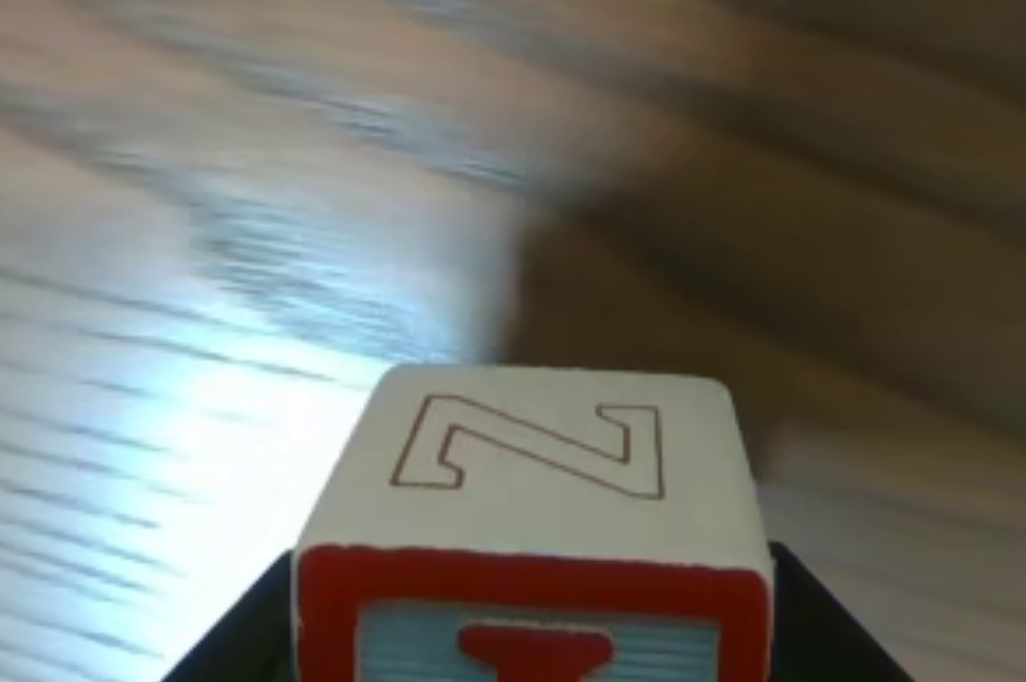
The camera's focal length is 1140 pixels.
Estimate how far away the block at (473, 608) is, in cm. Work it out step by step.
Actual size ~ 3.0 cm
Edge pixels: (295, 608), (772, 608)
Size in the image = 772 - 295 = 477 px
Depth = focal length * actual size / size in the image = 1140 * 3.0 / 477 = 7.2 cm
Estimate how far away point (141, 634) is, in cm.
13.1
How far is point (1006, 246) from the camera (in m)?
0.108
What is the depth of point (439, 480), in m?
0.078
